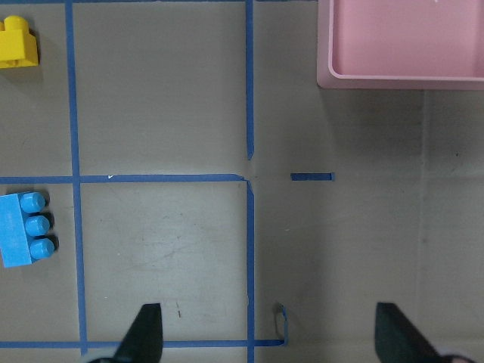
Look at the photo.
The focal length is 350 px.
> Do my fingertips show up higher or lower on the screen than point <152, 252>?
The fingertips are lower in the camera image.
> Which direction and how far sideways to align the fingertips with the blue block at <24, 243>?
Should be 302 millimeters to the left.
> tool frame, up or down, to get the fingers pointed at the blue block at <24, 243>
The gripper should go down.
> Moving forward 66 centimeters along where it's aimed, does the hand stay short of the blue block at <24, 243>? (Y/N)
N
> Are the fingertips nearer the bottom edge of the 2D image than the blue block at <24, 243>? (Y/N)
Y.
